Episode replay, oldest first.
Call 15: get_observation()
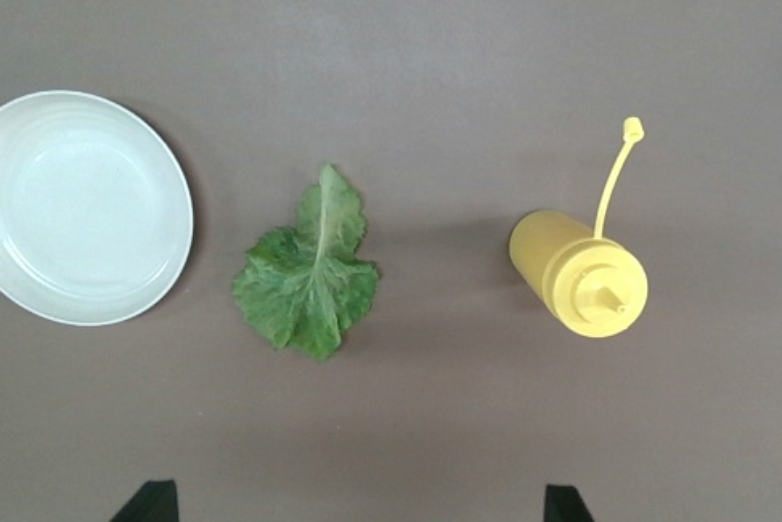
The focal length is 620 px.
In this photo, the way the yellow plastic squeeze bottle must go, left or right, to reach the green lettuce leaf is left.
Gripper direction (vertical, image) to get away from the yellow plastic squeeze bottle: down.
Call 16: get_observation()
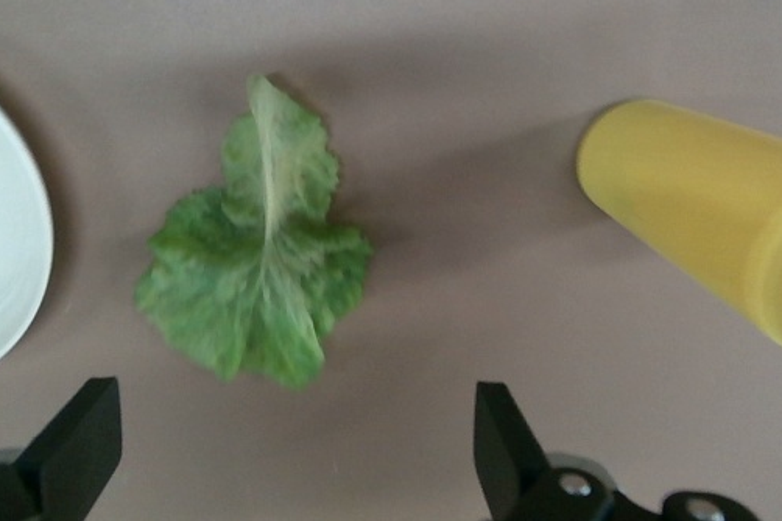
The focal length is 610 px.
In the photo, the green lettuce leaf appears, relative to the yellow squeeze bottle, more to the left.
